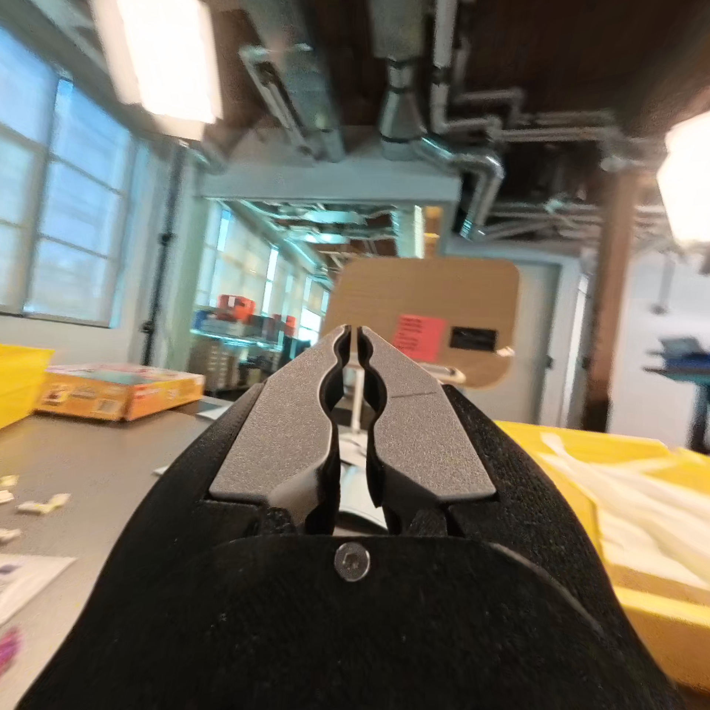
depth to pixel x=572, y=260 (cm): 372.6
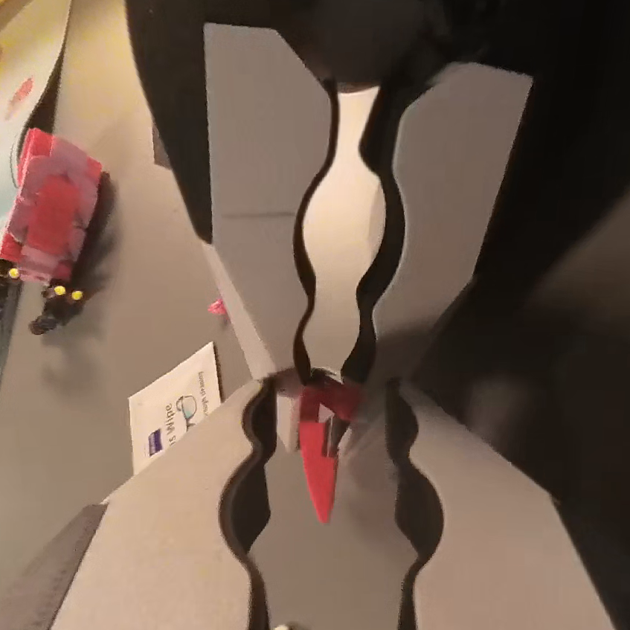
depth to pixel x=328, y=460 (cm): 13.9
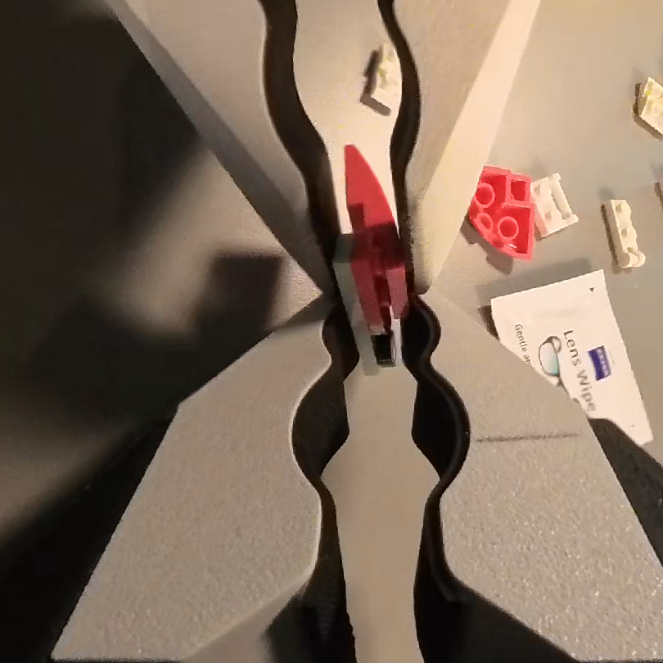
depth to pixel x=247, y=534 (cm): 7.8
